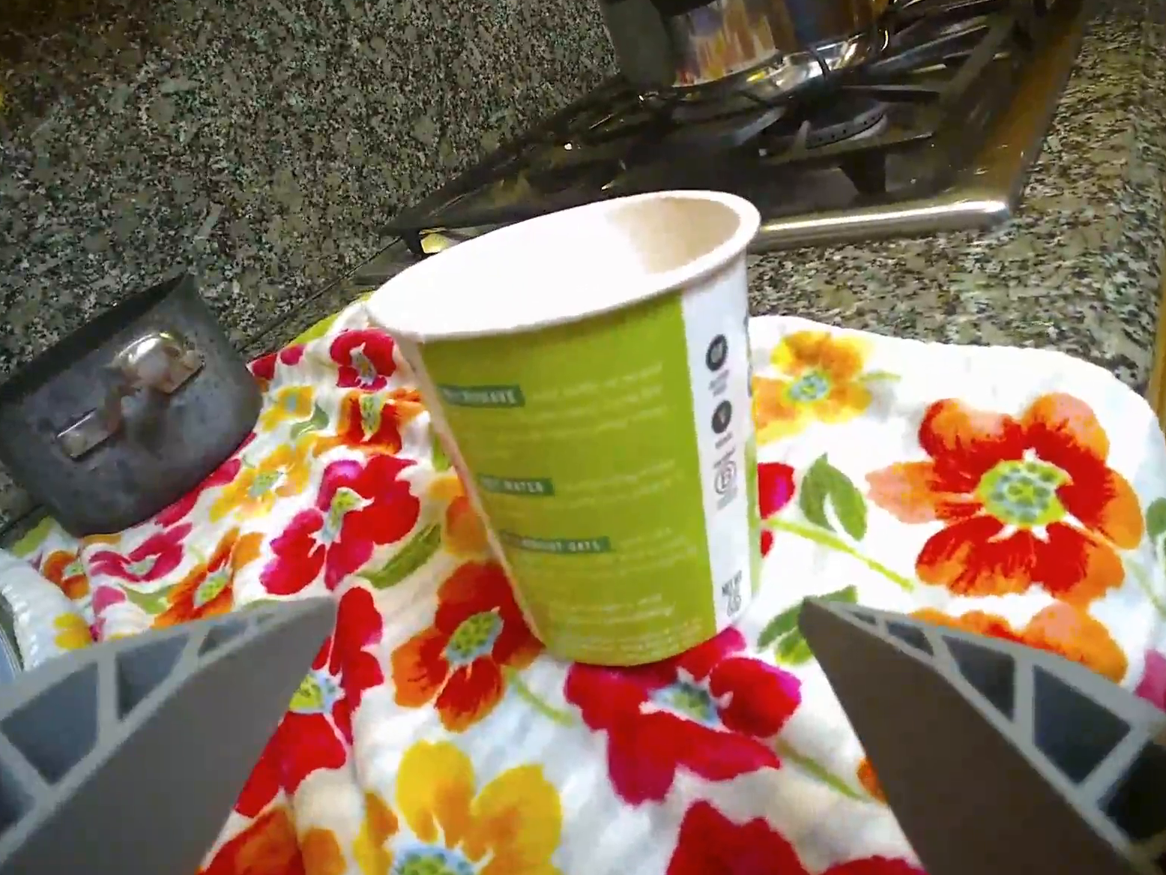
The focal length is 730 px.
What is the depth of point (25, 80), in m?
0.483
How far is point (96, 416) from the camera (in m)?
0.359
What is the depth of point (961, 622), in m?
0.154
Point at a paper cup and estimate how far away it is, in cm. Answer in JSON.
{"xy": [575, 343], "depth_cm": 12.8}
